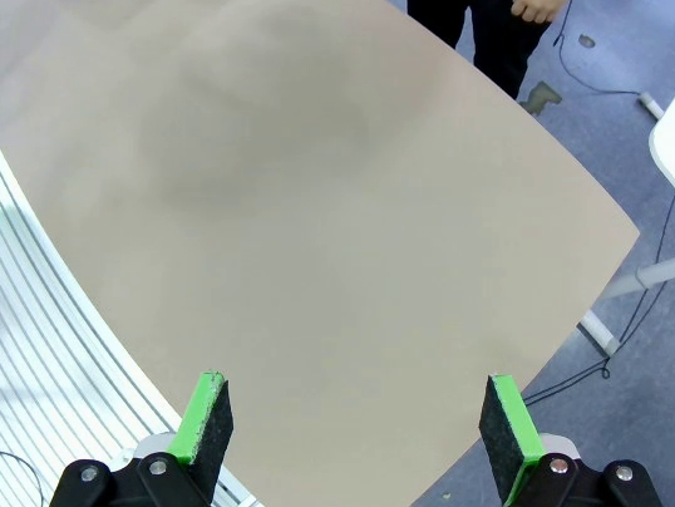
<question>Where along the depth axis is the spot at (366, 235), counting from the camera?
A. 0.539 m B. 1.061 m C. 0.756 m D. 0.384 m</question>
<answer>A</answer>
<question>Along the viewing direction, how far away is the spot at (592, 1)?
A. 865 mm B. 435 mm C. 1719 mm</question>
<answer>C</answer>
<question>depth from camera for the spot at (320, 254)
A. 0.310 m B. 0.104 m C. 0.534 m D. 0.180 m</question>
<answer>C</answer>
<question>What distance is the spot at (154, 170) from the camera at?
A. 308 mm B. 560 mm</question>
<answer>B</answer>
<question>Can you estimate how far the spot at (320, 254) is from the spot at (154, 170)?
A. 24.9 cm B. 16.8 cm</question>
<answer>A</answer>
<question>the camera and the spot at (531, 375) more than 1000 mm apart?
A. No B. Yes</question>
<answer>A</answer>
